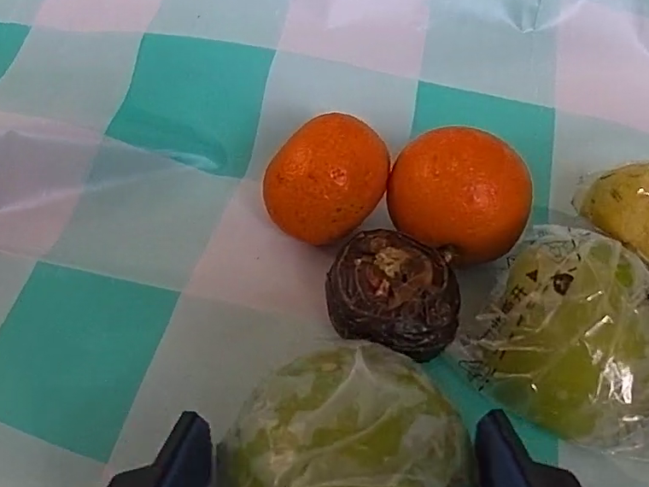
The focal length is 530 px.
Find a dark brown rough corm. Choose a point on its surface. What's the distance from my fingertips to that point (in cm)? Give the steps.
Where the fingertips would meet: pixel (344, 430), depth ≈ 13.1 cm
Dark brown rough corm: pixel (392, 291), depth ≈ 13.5 cm
Forward = object depth - fingertip depth = 13.5 - 13.1 = 0.4 cm
Right of the fingertips ≈ 1.2 cm
Down from the fingertips ≈ -3.5 cm
Straight-line distance = √(forward² + right² + down²) = √(0.4² + 1.2² + (-3.5)²) = 3.7 cm
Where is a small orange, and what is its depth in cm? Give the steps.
Location: (326, 179)
Edges: (281, 229), (371, 129)
Span in pixels = √((371 - 281)² + (229 - 129)²) = 135 px
Physical span ≈ 4.0 cm
Depth = focal length · physical span / span in pixels = 530 · 4.0 / 135 = 15.7 cm
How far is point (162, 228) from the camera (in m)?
0.171
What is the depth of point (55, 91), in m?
0.176
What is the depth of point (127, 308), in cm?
15.1
